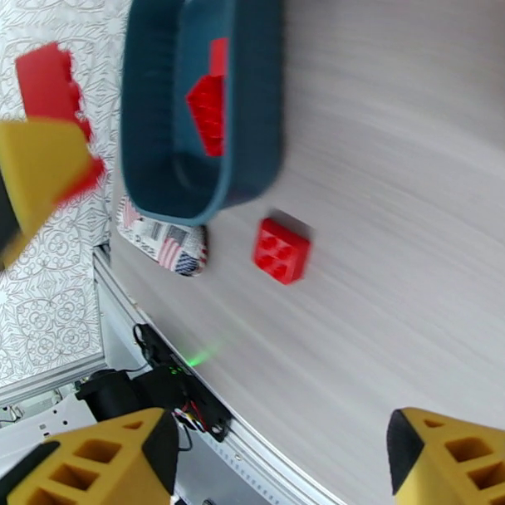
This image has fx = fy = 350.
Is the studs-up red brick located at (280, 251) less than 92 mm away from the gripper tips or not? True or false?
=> false
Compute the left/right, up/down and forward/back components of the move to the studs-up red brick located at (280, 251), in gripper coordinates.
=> left: 7 mm, down: 26 mm and forward: 167 mm
